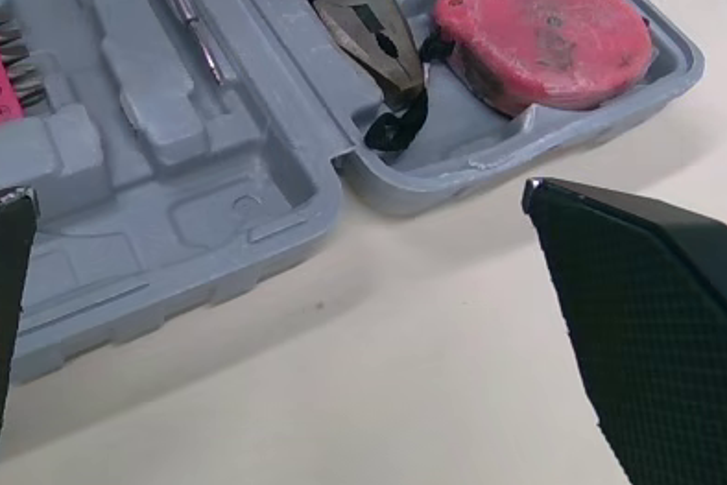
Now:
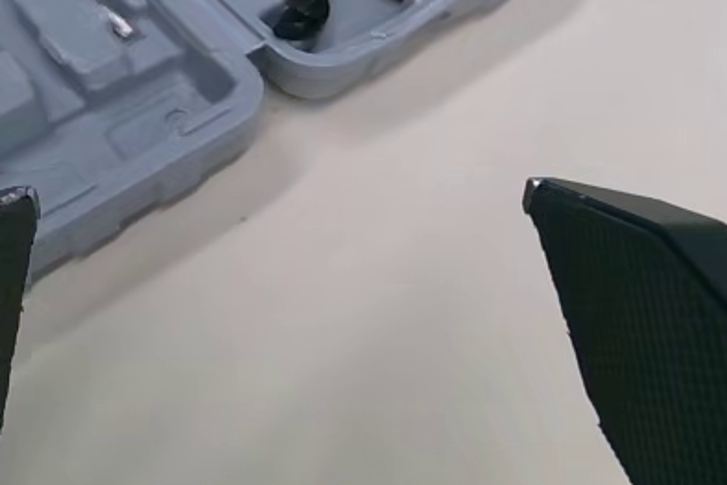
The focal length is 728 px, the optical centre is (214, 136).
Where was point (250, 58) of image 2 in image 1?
[334, 163]
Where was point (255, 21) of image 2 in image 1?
[346, 121]
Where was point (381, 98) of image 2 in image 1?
[464, 227]
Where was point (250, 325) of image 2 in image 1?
[281, 463]
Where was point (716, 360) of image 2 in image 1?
on the gripper
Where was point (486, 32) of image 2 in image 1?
[591, 170]
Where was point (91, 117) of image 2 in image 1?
[157, 187]
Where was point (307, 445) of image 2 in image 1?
out of view
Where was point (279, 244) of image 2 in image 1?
[328, 375]
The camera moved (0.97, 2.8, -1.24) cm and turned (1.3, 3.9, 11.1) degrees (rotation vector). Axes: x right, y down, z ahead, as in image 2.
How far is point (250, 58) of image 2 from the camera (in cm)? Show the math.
In image 1: (334, 163)
Lens distortion: small
Without the rotation = (334, 163) rotated by (-1.3, -3.9, -11.1) degrees = (288, 160)
Parallax in y = 160 - 58 = 102 px
Pixels from centre = 160 - 136 = 24 px
Depth = (focal length · move down - pixels from centre · move ahead) / parallax = (728 · 2.8 - 24 · (-1.24)) / 102 = (2038.4 - (-29.76)) / 102 = 2068.16 / 102 = 20.3 cm
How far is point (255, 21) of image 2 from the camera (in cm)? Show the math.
In image 1: (346, 121)
Lens distortion: small
Without the rotation = (346, 121) rotated by (-1.3, -3.9, -11.1) degrees = (292, 117)
Parallax in y = 117 - 21 = 96 px
Pixels from centre = 117 - 136 = -19 px
Depth = (focal length · move down - pixels from centre · move ahead) / parallax = (728 · 2.8 - (-19) · (-1.24)) / 96 = (2038.4 - 23.56) / 96 = 2014.84 / 96 = 21.0 cm
